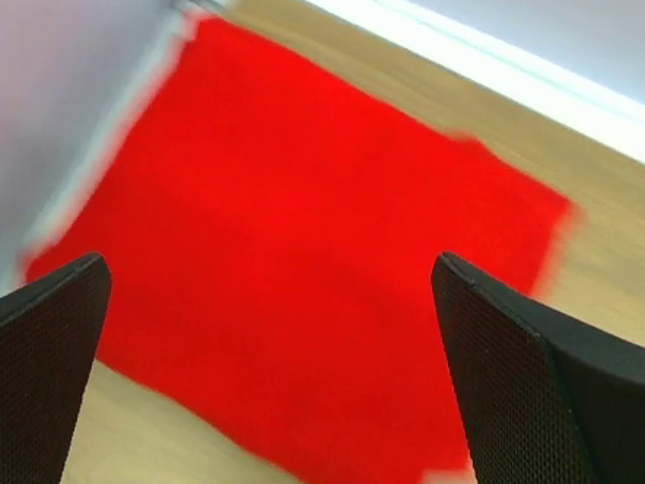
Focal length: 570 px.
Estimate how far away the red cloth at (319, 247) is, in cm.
33.9
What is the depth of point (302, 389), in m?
0.324
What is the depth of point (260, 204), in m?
0.348
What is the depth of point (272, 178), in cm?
35.2
